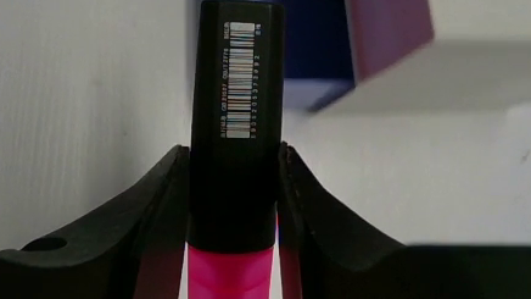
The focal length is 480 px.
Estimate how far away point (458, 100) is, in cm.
32.2
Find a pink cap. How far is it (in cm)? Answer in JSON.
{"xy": [228, 292], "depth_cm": 13.5}
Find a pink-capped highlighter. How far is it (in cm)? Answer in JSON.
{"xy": [239, 70], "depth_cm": 13.3}
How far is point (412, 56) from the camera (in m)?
0.217
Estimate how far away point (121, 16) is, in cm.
32.9
